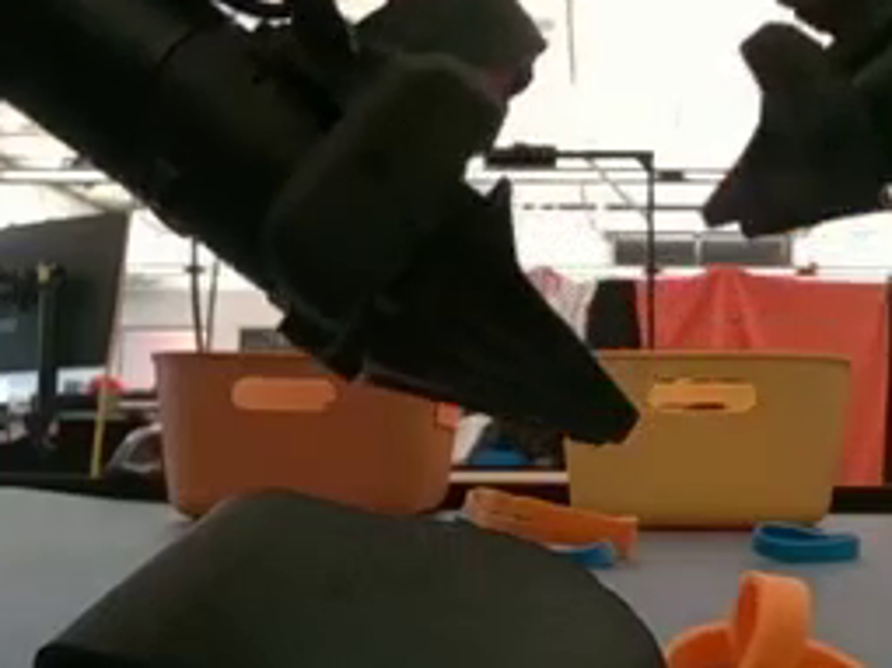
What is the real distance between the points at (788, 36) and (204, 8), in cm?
24.7
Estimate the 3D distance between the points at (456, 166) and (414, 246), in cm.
4.6
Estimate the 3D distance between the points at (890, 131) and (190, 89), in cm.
32.5
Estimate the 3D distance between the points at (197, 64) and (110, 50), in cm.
2.2
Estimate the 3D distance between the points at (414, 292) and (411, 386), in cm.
7.0
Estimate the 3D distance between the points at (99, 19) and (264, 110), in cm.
4.7
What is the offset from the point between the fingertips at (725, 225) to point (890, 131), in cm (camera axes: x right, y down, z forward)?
6.7, -3.6, -6.7
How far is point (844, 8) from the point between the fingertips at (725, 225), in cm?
12.1
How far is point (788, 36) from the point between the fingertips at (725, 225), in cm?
13.3
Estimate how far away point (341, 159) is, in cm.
23.5
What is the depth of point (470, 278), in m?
0.305
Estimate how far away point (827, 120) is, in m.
0.458
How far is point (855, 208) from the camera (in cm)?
57.7
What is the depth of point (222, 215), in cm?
30.1
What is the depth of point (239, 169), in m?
0.296
